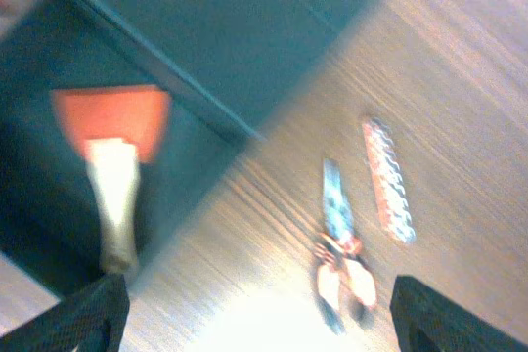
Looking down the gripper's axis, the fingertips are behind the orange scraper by 228 mm.
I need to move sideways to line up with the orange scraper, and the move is 143 mm left.
